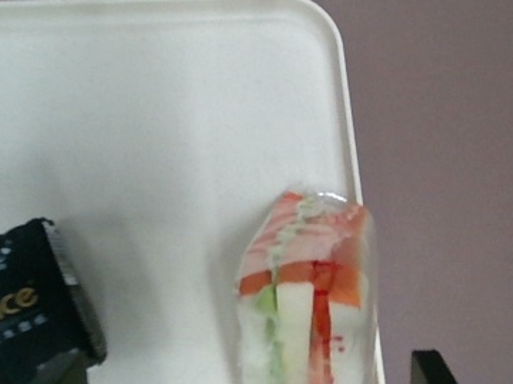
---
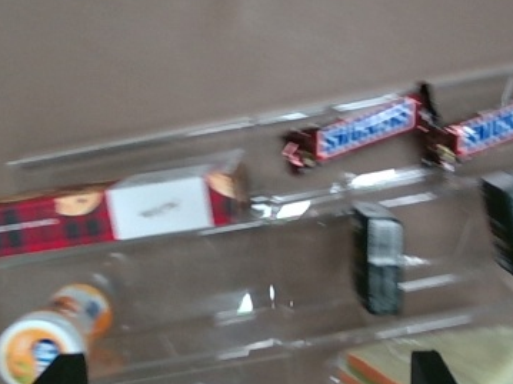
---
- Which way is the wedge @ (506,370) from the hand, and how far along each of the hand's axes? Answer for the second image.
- right 144 millimeters; down 97 millimeters; forward 177 millimeters
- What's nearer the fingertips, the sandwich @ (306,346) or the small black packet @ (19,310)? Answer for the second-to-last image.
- the sandwich
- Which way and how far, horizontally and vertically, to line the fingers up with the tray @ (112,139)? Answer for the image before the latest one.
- left 85 millimeters; up 50 millimeters
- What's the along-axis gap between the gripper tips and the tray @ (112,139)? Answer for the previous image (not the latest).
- 145 millimeters
